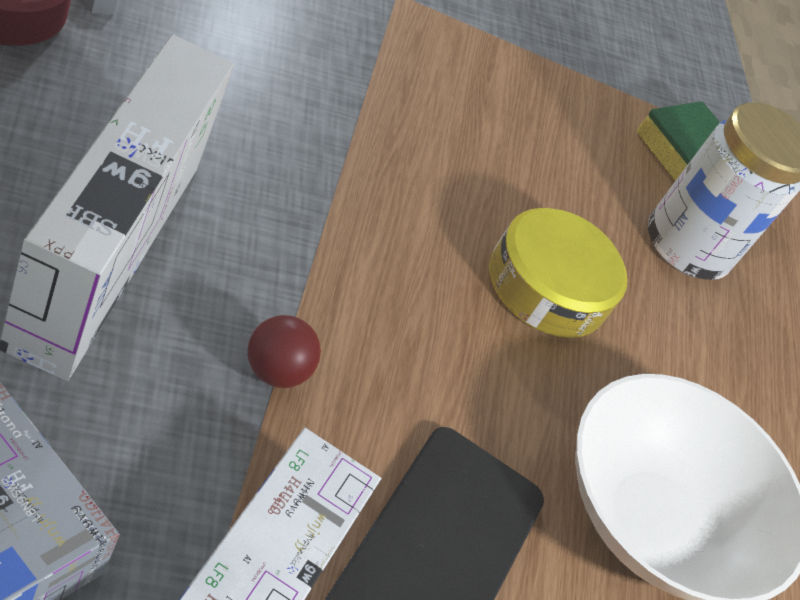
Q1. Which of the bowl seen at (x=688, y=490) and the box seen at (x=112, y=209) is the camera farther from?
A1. bowl

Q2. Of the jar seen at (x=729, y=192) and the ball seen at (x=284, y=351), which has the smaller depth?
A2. ball

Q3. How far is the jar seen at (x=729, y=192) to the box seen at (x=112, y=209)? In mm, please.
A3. 414

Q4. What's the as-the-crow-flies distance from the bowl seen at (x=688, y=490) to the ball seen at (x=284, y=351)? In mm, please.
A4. 264

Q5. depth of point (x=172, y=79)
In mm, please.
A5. 704

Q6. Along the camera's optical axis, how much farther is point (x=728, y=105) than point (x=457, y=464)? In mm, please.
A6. 346

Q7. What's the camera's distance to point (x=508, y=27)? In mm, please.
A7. 1016

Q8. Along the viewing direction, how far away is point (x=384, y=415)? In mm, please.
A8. 729

